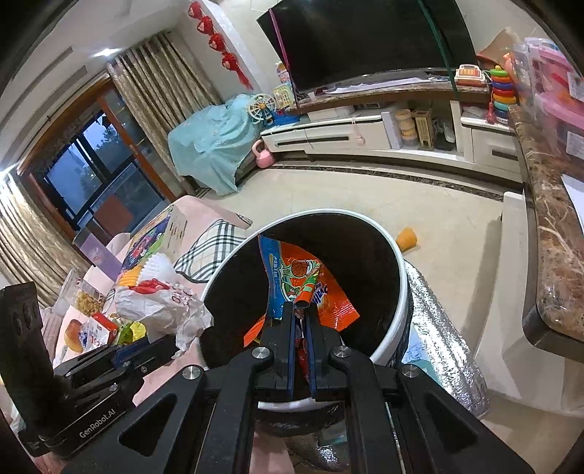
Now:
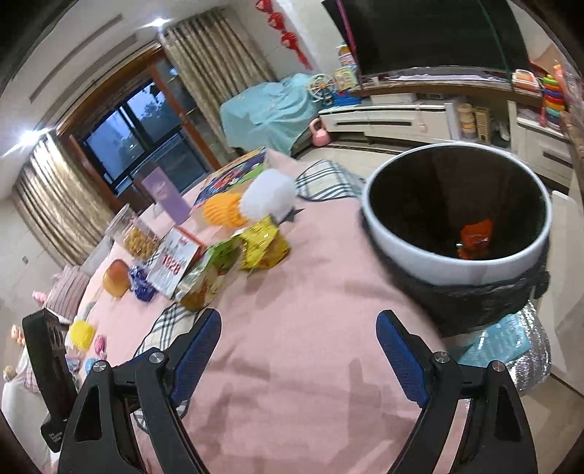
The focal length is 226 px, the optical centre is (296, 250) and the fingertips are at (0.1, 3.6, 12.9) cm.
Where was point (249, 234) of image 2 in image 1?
[133, 328]
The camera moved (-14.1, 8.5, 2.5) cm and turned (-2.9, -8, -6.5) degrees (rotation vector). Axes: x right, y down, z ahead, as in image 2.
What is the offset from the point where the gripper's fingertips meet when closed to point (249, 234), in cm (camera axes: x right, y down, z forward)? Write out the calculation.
Match in image 1: (133, 328)
Lens distortion: too large to triangulate
Depth by eye ~ 23.9 cm
Right of the camera = (x - centre x) * depth / focal length = (249 - 296) * 23.9 / 226 = -5.0 cm
Down from the camera = (y - centre y) * depth / focal length = (234 - 250) * 23.9 / 226 = -1.7 cm
Offset = (right, down, depth) - fingertips = (-5.0, -1.7, 23.9) - (0.1, 3.6, 12.9) = (-5.1, -5.3, 11.0) cm
Would closing now pinch that exact spot? no
